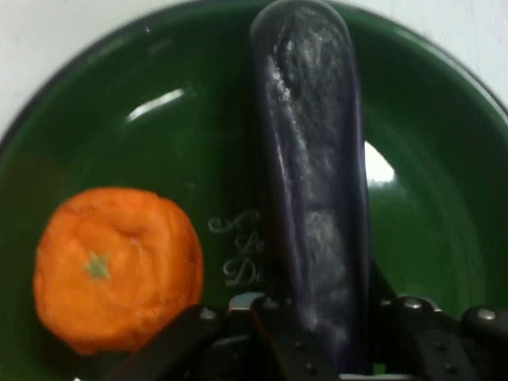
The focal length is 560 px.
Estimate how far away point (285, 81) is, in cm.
16.9
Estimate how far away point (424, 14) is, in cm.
25.8
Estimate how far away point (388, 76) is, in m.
0.238
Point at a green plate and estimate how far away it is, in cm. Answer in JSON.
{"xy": [451, 203], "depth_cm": 23.7}
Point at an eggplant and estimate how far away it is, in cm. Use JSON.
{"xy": [312, 165], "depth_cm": 16.5}
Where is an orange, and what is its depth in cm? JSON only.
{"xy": [117, 269], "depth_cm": 18.2}
